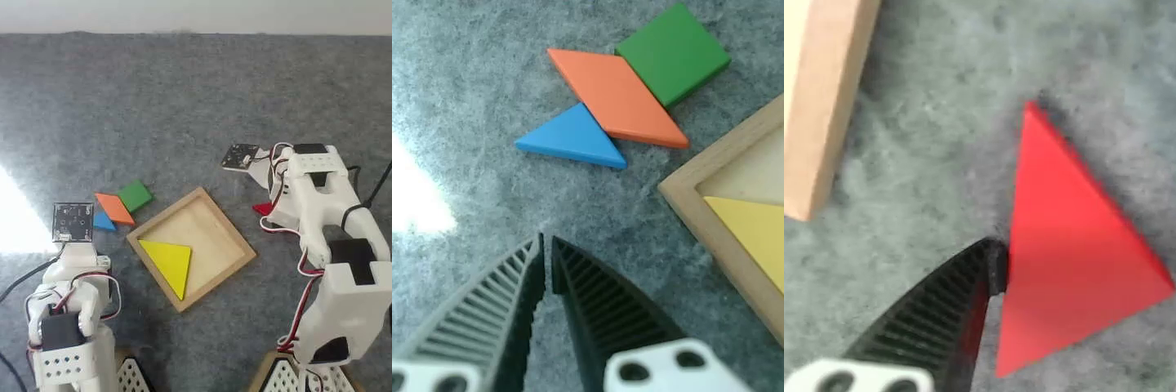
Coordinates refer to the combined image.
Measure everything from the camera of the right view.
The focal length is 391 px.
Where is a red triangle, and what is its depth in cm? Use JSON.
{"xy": [1068, 246], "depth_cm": 11.1}
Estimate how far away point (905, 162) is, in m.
0.112
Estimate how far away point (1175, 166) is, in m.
0.110
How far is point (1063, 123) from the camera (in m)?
0.105
